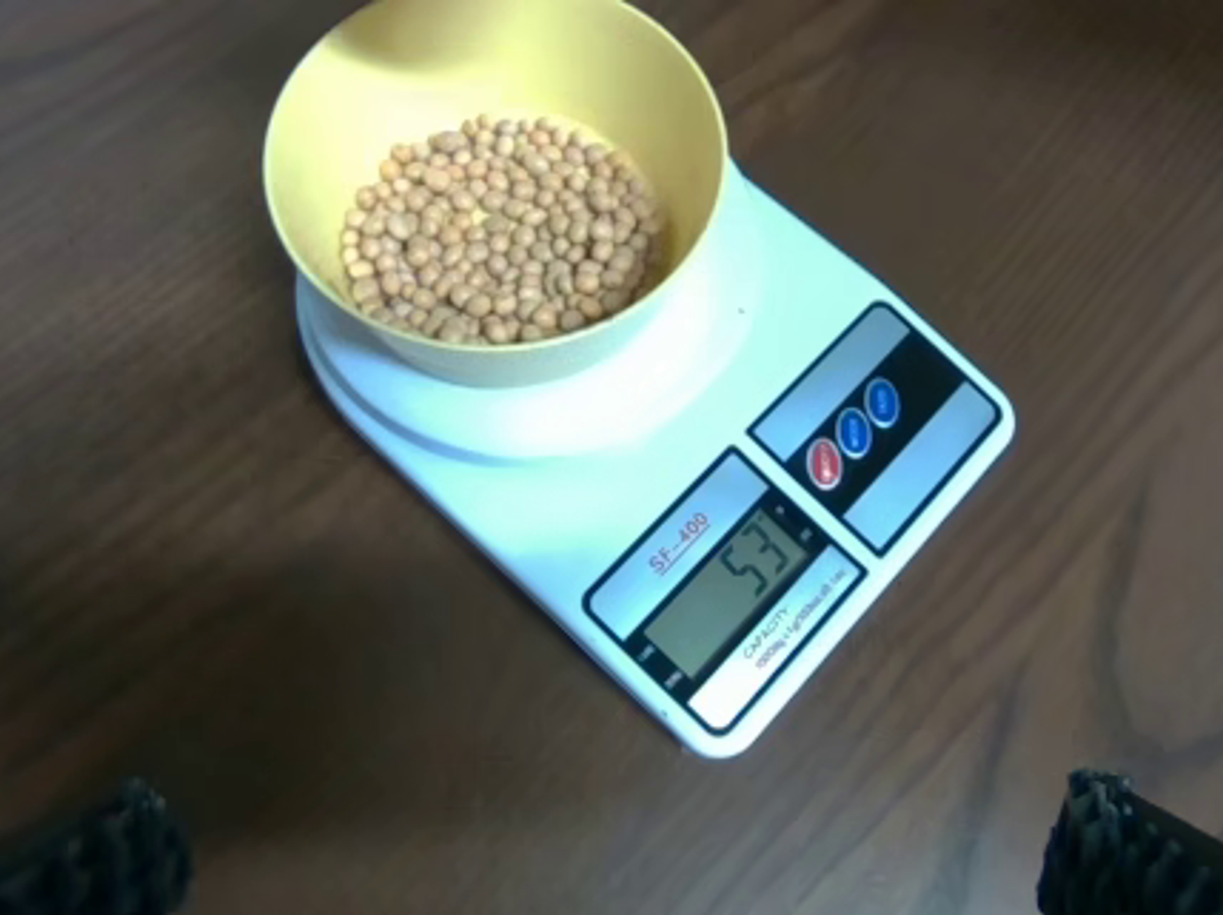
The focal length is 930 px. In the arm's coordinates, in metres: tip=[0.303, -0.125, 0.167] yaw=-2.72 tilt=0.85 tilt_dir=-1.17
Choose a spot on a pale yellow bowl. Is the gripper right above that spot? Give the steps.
Pale yellow bowl: pixel (429, 61)
Spot straight below the gripper: (599, 874)
Gap right in the image ≈ -0.055 m
Gap up in the image ≈ 0.221 m
Image right, in the arm's axes = (cos(yaw), sin(yaw)) = (cos(-2.72), sin(-2.72)) = (-0.912, -0.409)
Image up, in the arm's axes = (-sin(yaw), cos(yaw)) = (0.409, -0.912)
Move = gap right × image right + gap up × image up = -0.055 × (-0.912, -0.409) + 0.221 × (0.409, -0.912) = (0.141, -0.179) m
Target = tip + move = (0.303, -0.125) + (0.141, -0.179) = (0.444, -0.304) m
Distance to move = √(0.141² + (-0.179)²) = 0.228 m
Lined up (within 0.02 m)? 0.228 ≥ 0.02, so no
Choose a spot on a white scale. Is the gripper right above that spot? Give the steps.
White scale: pixel (702, 488)
Spot straight below the gripper: (599, 874)
Gap right in the image ≈ 0.028 m
Gap up in the image ≈ 0.107 m
Image right, in the arm's axes = (cos(yaw), sin(yaw)) = (cos(-2.72), sin(-2.72)) = (-0.912, -0.409)
Image up, in the arm's axes = (-sin(yaw), cos(yaw)) = (0.409, -0.912)
Move = gap right × image right + gap up × image up = 0.028 × (-0.912, -0.409) + 0.107 × (0.409, -0.912) = (0.018, -0.109) m
Target = tip + move = (0.303, -0.125) + (0.018, -0.109) = (0.321, -0.234) m
Distance to move = √(0.018² + (-0.109)²) = 0.110 m
Lined up (within 0.02 m)? 0.110 ≥ 0.02, so no
